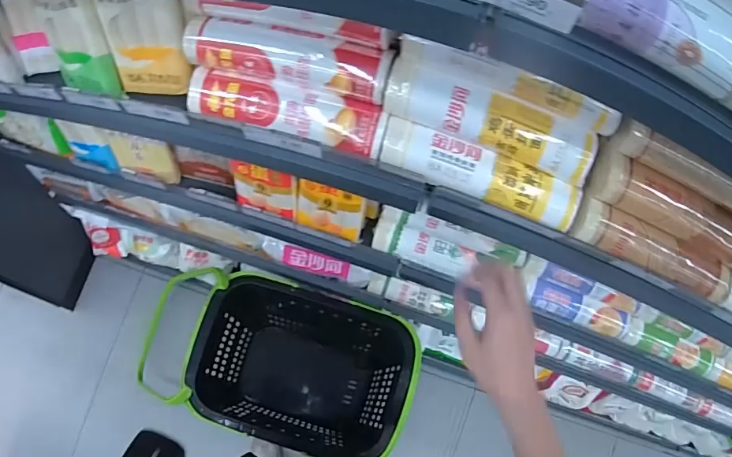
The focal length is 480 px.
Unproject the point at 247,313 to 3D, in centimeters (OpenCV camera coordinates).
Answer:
(-34.0, 24.6, 134.6)

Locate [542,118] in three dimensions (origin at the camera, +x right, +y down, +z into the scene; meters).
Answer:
(0.191, -0.120, 0.483)

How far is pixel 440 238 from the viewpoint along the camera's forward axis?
800mm

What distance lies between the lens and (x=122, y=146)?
2.745 feet

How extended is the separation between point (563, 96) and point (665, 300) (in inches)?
13.46

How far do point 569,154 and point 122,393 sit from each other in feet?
5.362

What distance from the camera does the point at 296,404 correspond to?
1.428 m

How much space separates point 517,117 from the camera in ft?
1.602

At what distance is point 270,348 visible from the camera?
1.418 m

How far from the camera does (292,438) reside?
1.056 m

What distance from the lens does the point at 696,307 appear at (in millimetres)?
562

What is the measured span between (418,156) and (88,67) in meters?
0.458

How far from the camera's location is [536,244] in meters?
0.590

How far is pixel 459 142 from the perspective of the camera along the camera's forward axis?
1.749 ft

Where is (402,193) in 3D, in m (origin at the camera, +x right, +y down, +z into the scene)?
(0.045, -0.043, 0.588)

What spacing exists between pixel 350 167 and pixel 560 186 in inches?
9.93

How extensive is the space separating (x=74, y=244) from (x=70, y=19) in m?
1.099
